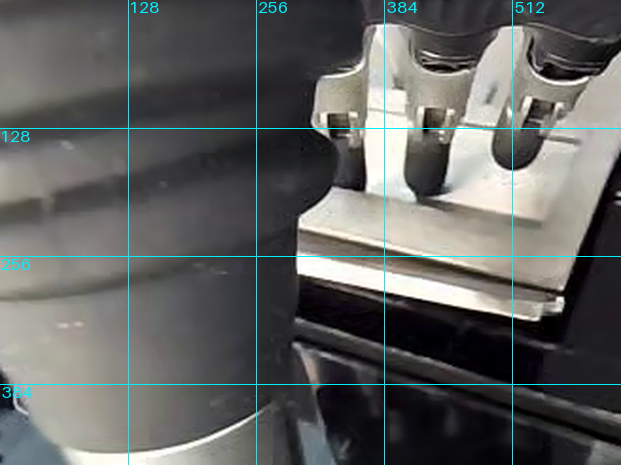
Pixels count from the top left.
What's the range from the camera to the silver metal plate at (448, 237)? 0.179 m
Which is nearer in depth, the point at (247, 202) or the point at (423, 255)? The point at (247, 202)
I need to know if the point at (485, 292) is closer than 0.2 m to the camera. Yes
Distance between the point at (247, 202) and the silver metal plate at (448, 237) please 0.138 m
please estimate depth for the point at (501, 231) 0.178 m
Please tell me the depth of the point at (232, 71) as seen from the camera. 0.046 m
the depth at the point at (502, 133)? 0.192 m
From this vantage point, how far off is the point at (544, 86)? 0.148 m
